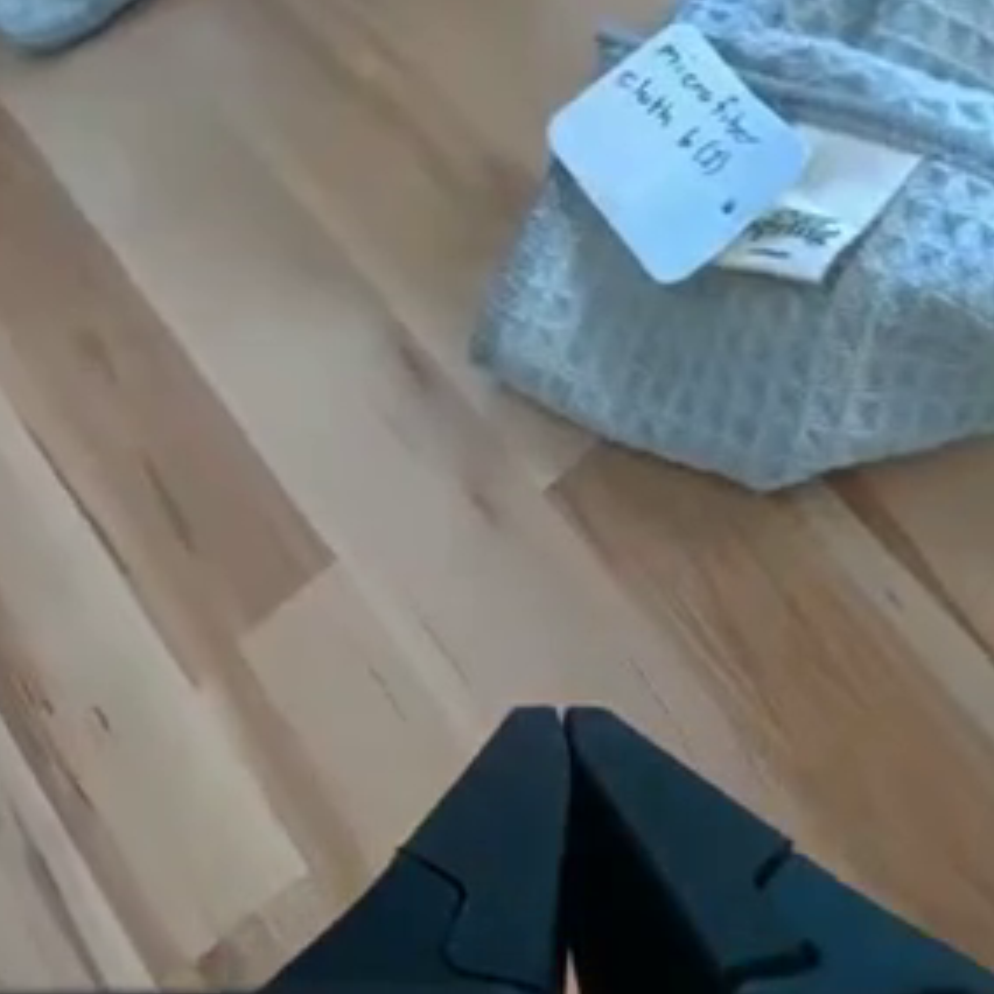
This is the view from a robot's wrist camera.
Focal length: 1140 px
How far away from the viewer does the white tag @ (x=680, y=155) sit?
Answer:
About 21.7cm.
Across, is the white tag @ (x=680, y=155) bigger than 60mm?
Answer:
no
